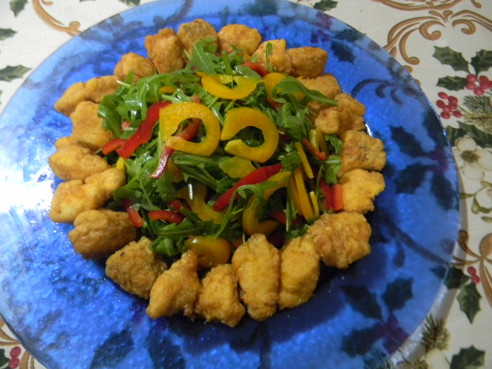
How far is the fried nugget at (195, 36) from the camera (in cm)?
37.8
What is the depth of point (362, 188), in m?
0.294
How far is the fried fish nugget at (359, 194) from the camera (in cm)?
30.8
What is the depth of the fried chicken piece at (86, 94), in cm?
34.0
